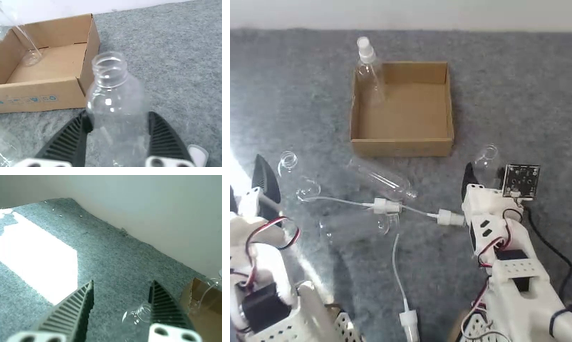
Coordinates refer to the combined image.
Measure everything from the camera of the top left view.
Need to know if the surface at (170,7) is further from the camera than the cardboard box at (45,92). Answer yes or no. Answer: Yes.
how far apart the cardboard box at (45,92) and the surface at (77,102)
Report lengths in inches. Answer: 1.5 inches.
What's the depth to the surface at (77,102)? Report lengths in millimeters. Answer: 189 millimeters.
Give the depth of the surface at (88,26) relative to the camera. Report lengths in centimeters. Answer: 27.5 centimeters.
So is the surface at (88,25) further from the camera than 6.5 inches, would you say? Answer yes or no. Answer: Yes.
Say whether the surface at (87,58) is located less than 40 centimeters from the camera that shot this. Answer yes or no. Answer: Yes.
